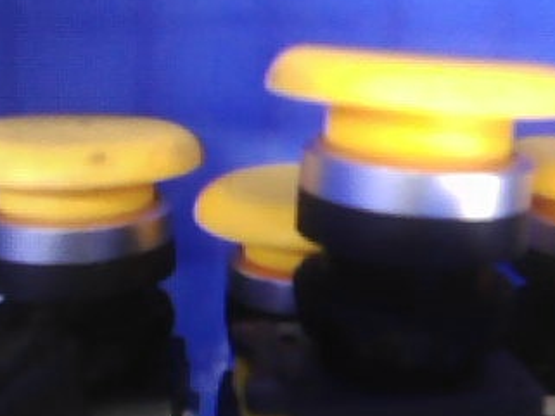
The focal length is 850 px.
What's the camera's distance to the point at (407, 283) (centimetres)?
9.5
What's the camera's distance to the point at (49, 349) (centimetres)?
9.7
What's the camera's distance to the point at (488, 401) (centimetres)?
9.3
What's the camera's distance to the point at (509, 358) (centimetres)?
10.3
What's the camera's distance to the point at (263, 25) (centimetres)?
15.1
